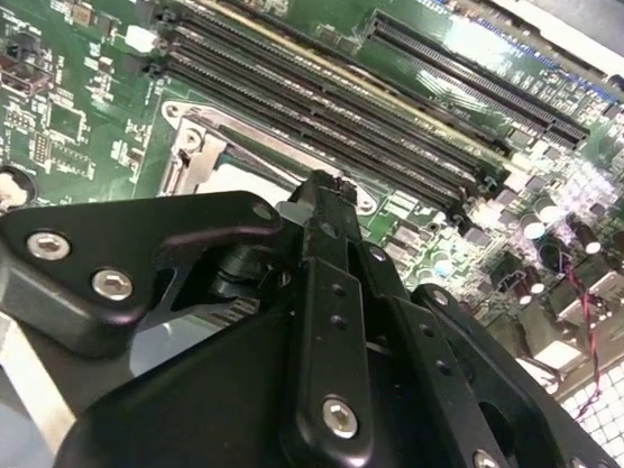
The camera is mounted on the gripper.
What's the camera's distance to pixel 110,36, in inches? 6.7 inches
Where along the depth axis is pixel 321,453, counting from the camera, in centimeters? 5.8 centimeters
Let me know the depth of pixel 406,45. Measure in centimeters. 15.2 centimeters
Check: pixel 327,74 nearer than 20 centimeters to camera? yes
